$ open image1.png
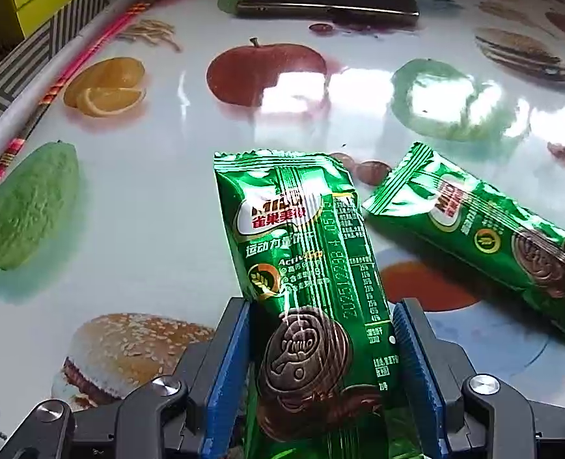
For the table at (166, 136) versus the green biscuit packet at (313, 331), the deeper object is the table.
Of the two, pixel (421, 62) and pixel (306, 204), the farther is pixel (421, 62).
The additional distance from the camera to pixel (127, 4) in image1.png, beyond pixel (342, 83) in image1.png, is 4 in.
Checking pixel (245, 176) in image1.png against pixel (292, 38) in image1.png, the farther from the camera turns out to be pixel (292, 38) in image1.png.
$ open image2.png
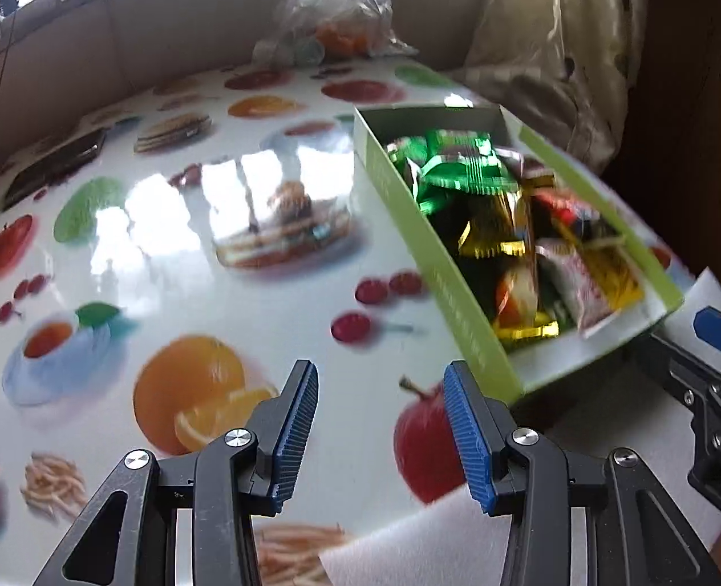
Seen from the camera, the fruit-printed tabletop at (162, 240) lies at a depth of 9 in.
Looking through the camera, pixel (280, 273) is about 8 in away.
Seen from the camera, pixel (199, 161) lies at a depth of 11 in.
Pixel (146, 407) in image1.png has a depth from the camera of 3 in.
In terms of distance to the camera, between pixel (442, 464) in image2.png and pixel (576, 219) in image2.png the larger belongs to pixel (576, 219) in image2.png.
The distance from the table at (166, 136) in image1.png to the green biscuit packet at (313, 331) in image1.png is 6 in.
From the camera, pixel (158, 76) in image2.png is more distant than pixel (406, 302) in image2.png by 9 in.
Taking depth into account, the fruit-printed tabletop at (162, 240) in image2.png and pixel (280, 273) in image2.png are 4 in apart.
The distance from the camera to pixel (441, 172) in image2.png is 7 in.
